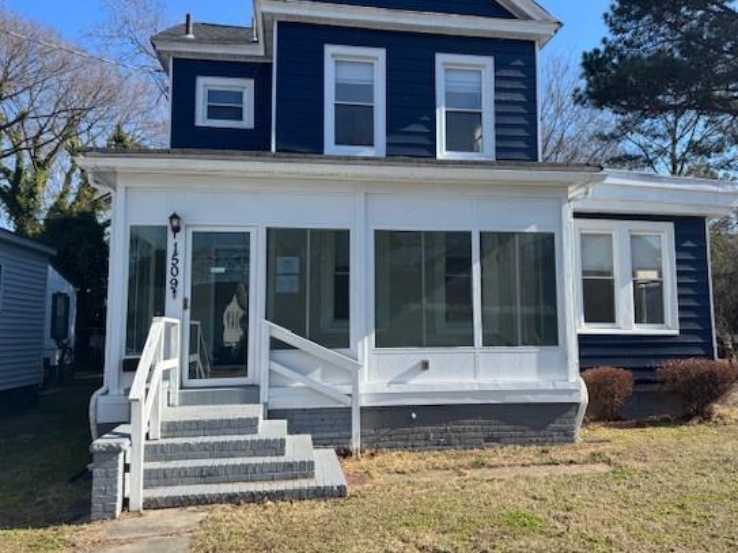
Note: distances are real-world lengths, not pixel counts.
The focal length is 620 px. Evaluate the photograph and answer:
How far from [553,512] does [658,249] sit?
671cm

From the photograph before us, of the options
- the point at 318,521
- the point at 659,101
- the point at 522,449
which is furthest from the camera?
the point at 659,101

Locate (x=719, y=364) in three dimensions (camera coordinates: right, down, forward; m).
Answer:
(5.26, 1.32, 9.07)

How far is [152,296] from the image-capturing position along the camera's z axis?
24.2 feet

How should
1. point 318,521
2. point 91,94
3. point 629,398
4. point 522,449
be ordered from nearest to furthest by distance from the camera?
point 318,521, point 522,449, point 629,398, point 91,94

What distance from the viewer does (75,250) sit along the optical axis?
786 inches

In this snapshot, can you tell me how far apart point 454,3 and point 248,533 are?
803 cm

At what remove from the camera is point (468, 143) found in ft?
30.3

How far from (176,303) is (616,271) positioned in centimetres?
691

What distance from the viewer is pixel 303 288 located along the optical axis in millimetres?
7702

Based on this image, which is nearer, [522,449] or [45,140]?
[522,449]

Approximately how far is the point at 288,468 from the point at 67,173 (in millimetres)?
23421

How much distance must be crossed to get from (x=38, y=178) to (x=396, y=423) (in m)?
21.5

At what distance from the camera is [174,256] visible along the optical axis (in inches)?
291

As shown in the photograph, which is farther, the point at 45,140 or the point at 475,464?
the point at 45,140

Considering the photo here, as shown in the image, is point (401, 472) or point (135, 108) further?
point (135, 108)

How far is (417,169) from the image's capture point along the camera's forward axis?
7.57 meters

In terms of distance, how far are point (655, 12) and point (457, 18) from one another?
11.7 metres

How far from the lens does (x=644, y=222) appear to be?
401 inches

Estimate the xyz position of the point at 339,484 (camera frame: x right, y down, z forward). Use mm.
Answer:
(-271, 1903, 5678)

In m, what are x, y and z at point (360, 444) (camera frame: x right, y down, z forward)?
(-0.09, 2.03, 7.45)

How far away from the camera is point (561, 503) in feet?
17.3

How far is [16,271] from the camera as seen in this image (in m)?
12.4
